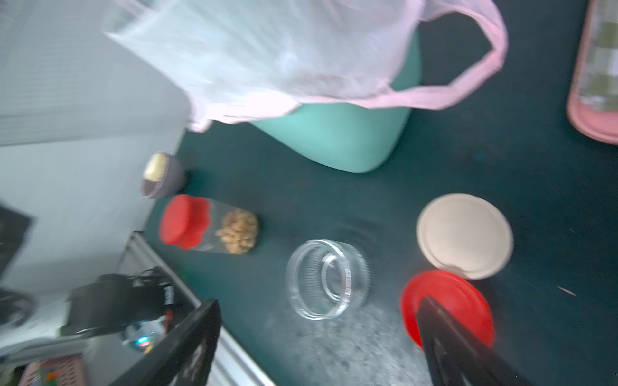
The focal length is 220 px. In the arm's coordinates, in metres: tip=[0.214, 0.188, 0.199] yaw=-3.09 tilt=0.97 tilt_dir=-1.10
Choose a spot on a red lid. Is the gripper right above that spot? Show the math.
Red lid: pixel (183, 222)
Spot straight below the gripper: (399, 296)
Offset right in the image ≈ -0.242 m
Offset up in the image ≈ 0.079 m
Image right, in the arm's axes = (cos(yaw), sin(yaw)) = (cos(-3.09), sin(-3.09)) = (-0.999, -0.052)
Image up, in the arm's axes = (-sin(yaw), cos(yaw)) = (0.052, -0.999)
Move = offset right · image right + offset up · image up = -0.242 · (-0.999, -0.052) + 0.079 · (0.052, -0.999) = (0.246, -0.066) m
New position = tip + move = (0.214, 0.188) + (0.246, -0.066) = (0.460, 0.122) m
Distance to move = √(0.246² + (-0.066)²) = 0.255 m
Lined up (within 0.02 m)? 0.255 ≥ 0.02, so no
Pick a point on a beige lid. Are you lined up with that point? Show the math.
Beige lid: pixel (465, 236)
Spot straight below the gripper: (399, 296)
Offset right in the image ≈ 0.070 m
Offset up in the image ≈ 0.053 m
Image right, in the arm's axes = (cos(yaw), sin(yaw)) = (cos(-3.09), sin(-3.09)) = (-0.999, -0.052)
Image up, in the arm's axes = (-sin(yaw), cos(yaw)) = (0.052, -0.999)
Move = offset right · image right + offset up · image up = 0.070 · (-0.999, -0.052) + 0.053 · (0.052, -0.999) = (-0.067, -0.057) m
New position = tip + move = (0.214, 0.188) + (-0.067, -0.057) = (0.147, 0.131) m
Distance to move = √((-0.067)² + (-0.057)²) = 0.088 m
Lined up (within 0.02 m)? 0.088 ≥ 0.02, so no
